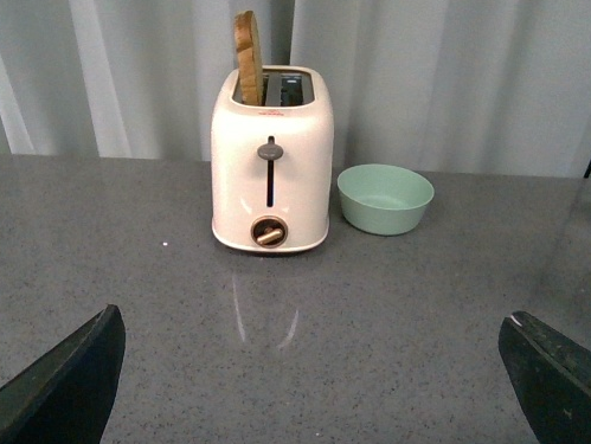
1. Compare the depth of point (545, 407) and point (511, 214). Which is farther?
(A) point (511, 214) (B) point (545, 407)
(A)
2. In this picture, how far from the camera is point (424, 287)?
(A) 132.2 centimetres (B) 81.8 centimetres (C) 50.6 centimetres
(C)
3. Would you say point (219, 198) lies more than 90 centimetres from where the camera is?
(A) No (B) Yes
(A)
